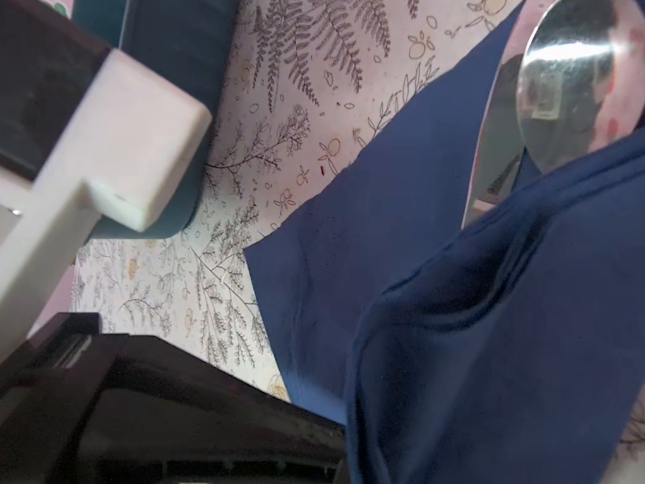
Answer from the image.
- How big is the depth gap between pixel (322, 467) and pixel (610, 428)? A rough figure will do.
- Taking pixel (610, 428) as the reference, pixel (322, 467) is farther away by 2 centimetres.
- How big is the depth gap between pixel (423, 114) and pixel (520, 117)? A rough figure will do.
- Taking pixel (520, 117) as the reference, pixel (423, 114) is farther away by 3 centimetres.
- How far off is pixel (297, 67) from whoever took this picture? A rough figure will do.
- Pixel (297, 67) is at a depth of 23 centimetres.
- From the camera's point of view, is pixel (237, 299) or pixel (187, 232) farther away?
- In this photo, of pixel (187, 232) and pixel (237, 299), the more distant one is pixel (187, 232).
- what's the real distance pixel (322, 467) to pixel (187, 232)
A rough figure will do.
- The actual distance between pixel (322, 467) and pixel (187, 232) is close to 23 centimetres.
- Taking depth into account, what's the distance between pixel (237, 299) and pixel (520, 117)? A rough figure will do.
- A straight line from pixel (237, 299) to pixel (520, 117) would be 19 centimetres long.
